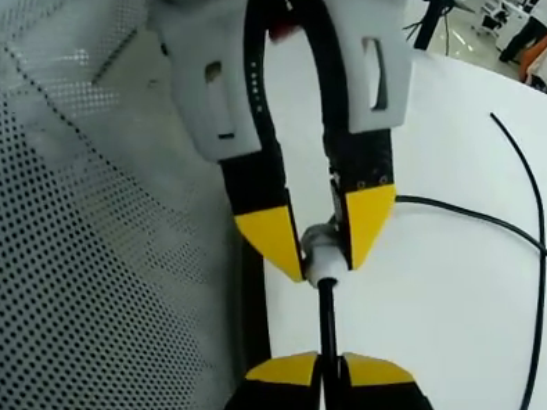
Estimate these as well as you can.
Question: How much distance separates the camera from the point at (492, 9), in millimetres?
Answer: about 2898 millimetres

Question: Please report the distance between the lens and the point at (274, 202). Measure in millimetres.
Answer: about 106 millimetres

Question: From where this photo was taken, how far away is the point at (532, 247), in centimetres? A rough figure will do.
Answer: about 22 centimetres

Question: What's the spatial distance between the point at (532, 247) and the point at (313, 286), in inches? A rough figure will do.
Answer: about 11 inches

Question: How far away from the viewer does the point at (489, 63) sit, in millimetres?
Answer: about 2394 millimetres

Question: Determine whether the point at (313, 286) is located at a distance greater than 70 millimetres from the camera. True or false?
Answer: true

